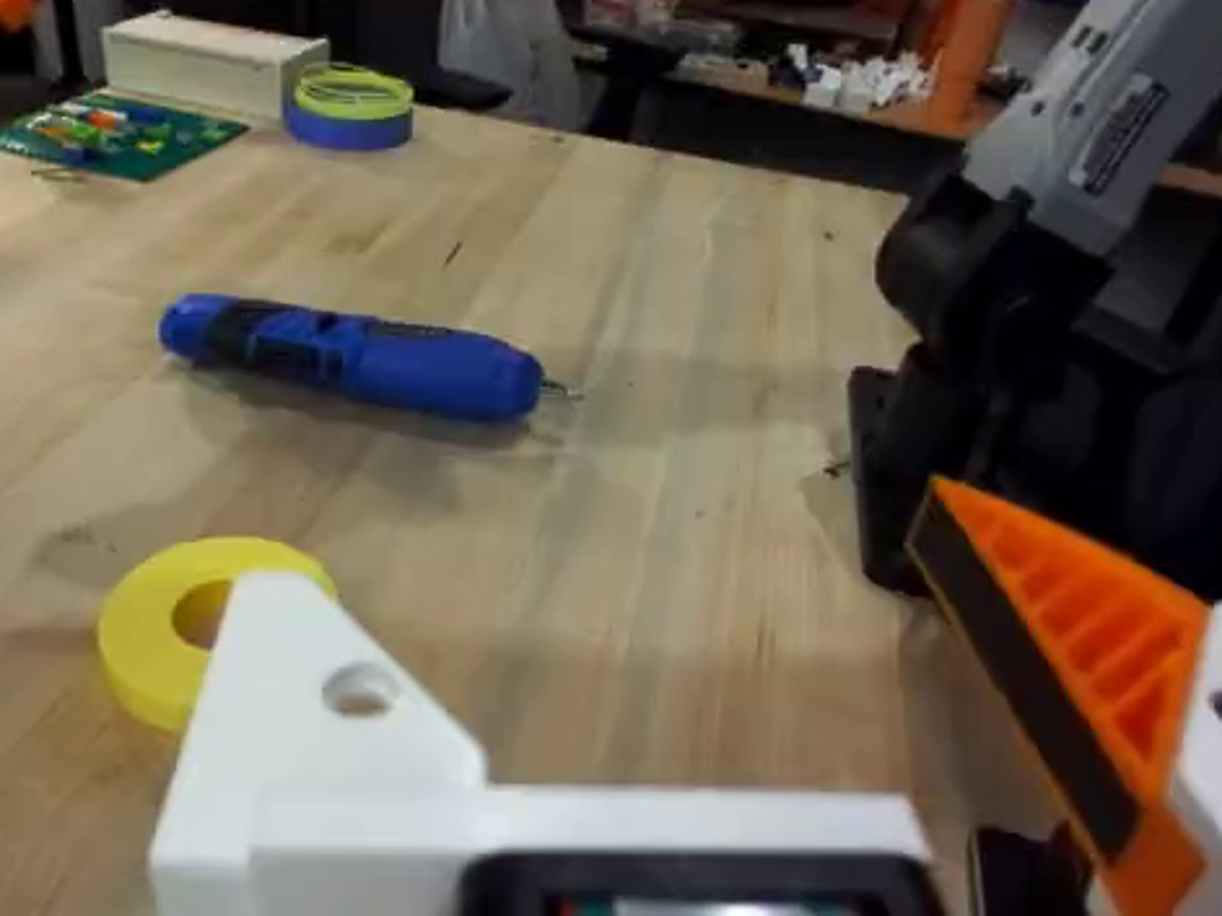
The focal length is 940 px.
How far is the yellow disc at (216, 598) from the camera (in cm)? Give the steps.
Physical size ~ 8.7 cm
Edge pixels: (112, 688), (281, 542)
Apparent size = sqrt((281 - 112)**2 + (688 - 542)**2) = 223 px
Depth = focal length * physical size / apparent size = 940 * 8.7 / 223 = 36.7 cm
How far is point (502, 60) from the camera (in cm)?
152.2
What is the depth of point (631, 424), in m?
0.516
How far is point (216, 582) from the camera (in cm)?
37.0
